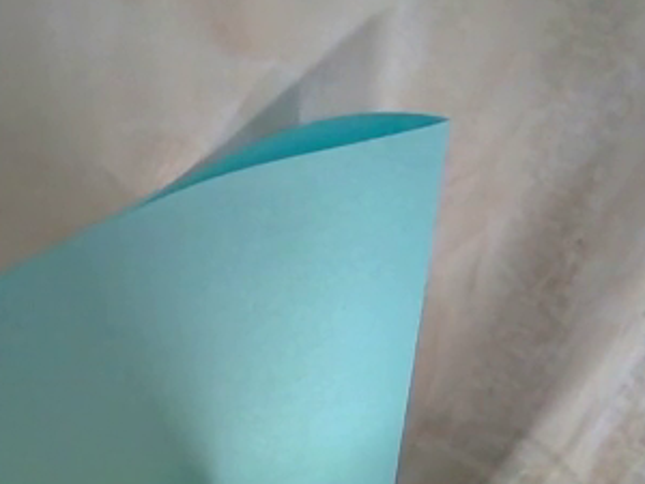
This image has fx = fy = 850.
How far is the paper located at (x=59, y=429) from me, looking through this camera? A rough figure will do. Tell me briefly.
Around 7 cm.
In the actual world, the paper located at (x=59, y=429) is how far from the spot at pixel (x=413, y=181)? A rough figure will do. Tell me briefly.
Best guess: 5 cm.
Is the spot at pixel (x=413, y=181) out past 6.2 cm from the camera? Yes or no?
Yes.
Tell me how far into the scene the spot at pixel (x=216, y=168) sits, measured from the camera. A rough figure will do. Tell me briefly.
Depth: 7 cm.
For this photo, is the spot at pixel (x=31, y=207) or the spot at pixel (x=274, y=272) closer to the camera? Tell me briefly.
I'd say the spot at pixel (x=31, y=207).
